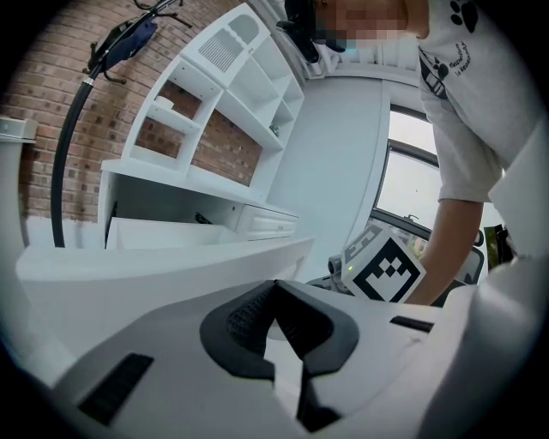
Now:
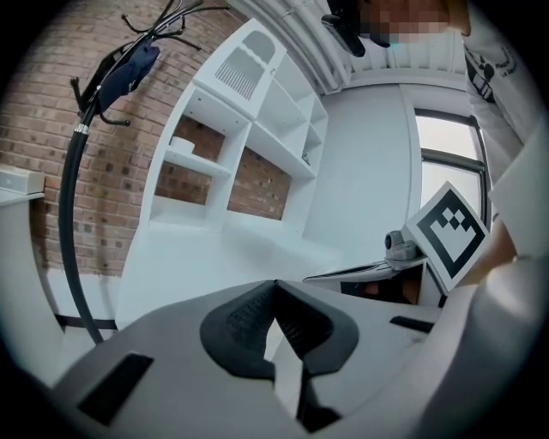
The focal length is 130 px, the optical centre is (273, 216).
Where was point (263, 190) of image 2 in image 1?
[233, 156]
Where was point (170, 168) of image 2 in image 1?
[150, 124]
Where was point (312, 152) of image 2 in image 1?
[283, 126]
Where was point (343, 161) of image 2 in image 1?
[313, 140]
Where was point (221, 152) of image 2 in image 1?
[196, 114]
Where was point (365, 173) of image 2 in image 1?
[331, 152]
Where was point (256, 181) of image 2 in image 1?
[227, 146]
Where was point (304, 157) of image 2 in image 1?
[274, 129]
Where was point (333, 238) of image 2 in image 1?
[295, 208]
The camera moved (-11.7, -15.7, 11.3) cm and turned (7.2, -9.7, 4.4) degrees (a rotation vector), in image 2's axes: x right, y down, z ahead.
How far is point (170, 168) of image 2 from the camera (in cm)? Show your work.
In image 1: (150, 124)
Lens distortion: too large to triangulate
Depth by eye ≈ 55.3 cm
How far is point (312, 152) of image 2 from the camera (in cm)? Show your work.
In image 1: (283, 126)
Lens distortion: too large to triangulate
Depth by eye ≈ 107.0 cm
